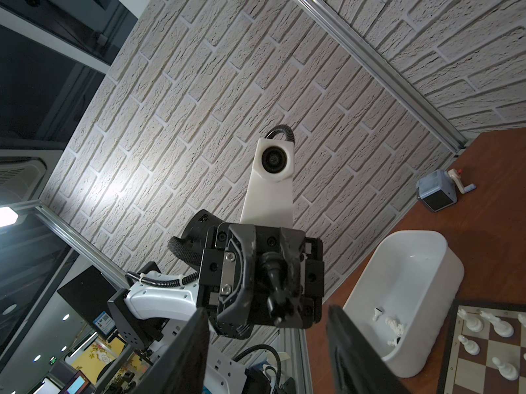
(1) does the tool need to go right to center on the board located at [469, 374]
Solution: Yep
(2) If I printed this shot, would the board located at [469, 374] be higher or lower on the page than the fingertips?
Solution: Lower
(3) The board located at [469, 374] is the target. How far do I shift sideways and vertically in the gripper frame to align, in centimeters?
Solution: right: 26.1 and down: 23.3
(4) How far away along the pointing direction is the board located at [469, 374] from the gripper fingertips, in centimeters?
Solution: 9.0
